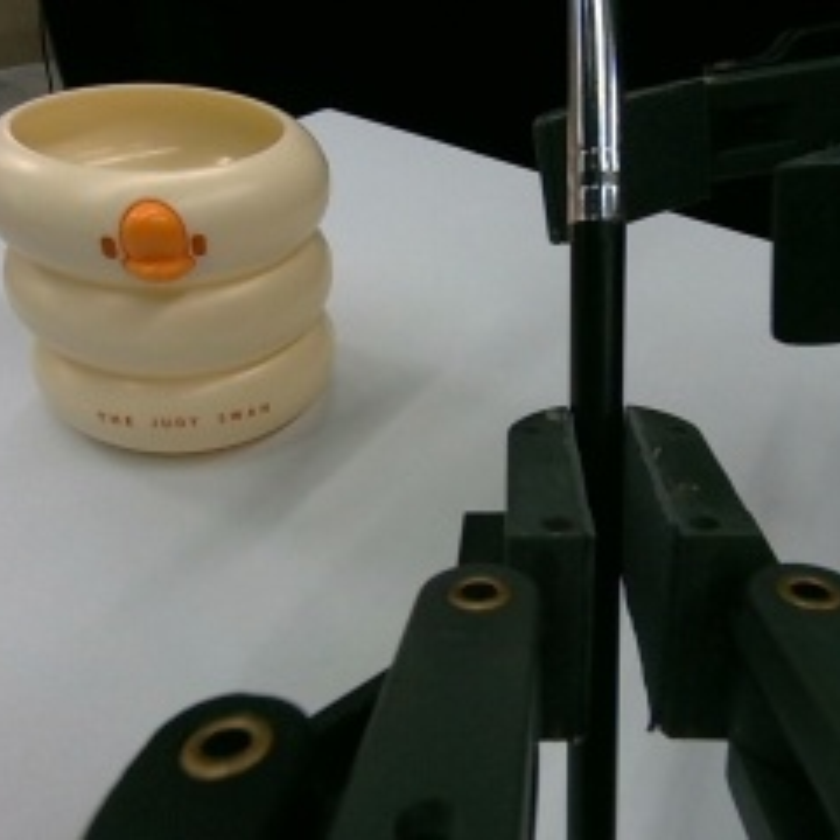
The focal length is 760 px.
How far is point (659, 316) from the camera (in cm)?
38.7
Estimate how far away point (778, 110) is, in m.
0.16
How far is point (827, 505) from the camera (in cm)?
29.1
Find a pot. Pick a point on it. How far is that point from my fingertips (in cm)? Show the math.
Where the fingertips would meet: pixel (600, 471), depth ≈ 11.4 cm
Pot: pixel (152, 264), depth ≈ 20.7 cm
Forward = object depth - fingertip depth = 20.7 - 11.4 = 9.3 cm
Right of the fingertips ≈ -11.4 cm
Down from the fingertips ≈ -5.0 cm
Total distance = √(forward² + right² + down²) = √(9.3² + (-11.4)² + (-5.0)²) = 15.5 cm
